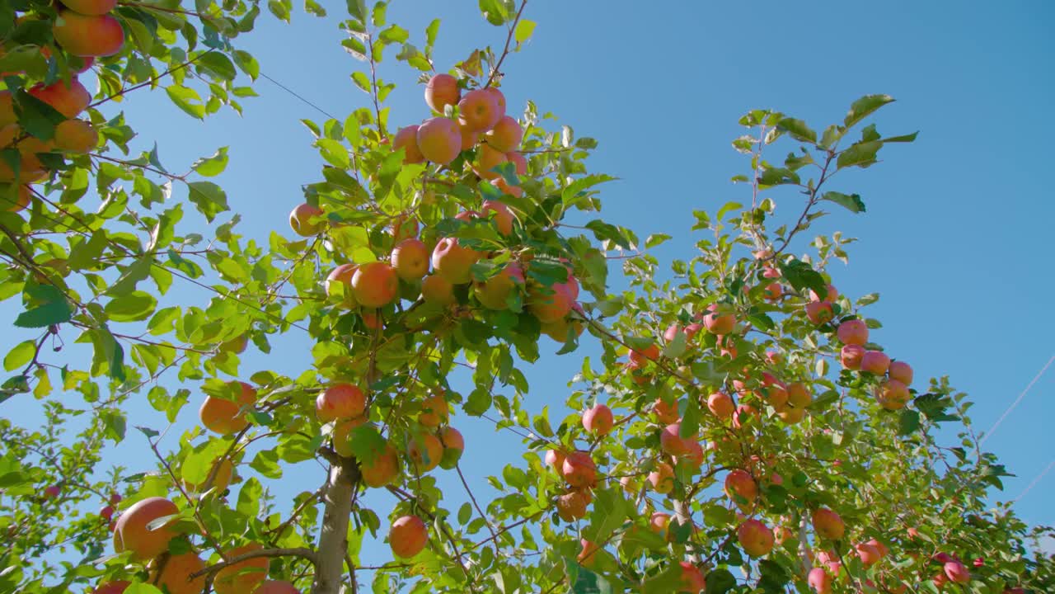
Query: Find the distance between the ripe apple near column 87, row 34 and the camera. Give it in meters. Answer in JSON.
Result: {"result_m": 0.689}
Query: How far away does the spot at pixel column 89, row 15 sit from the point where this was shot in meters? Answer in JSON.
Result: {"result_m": 0.682}
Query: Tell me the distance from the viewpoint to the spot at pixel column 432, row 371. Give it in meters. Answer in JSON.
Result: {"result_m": 0.828}
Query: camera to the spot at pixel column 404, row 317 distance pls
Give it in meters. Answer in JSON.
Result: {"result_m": 0.831}
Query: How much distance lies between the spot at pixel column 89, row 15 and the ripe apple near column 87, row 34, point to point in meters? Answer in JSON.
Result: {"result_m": 0.020}
